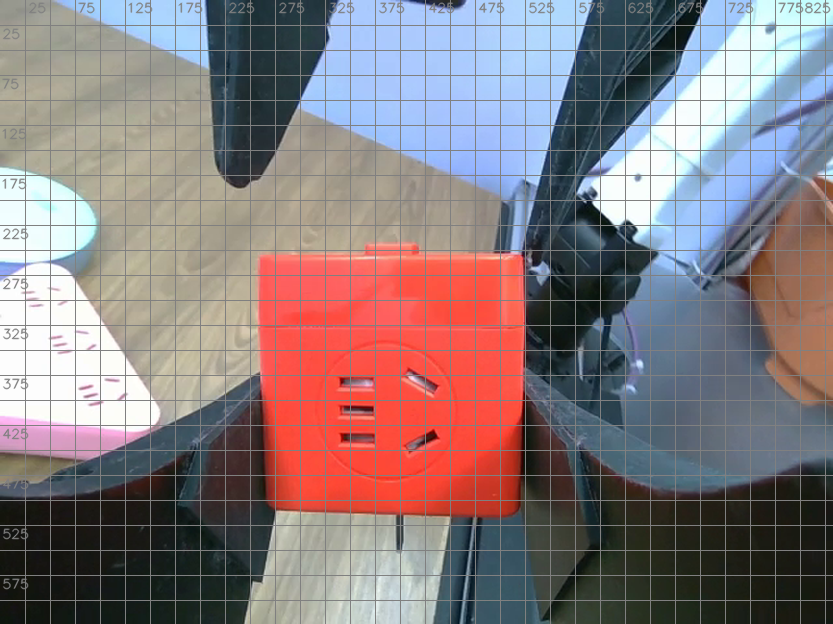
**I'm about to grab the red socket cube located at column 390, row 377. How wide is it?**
0.059 m.

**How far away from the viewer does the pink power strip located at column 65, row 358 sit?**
0.291 m.

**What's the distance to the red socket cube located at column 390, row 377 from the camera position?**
0.112 m.

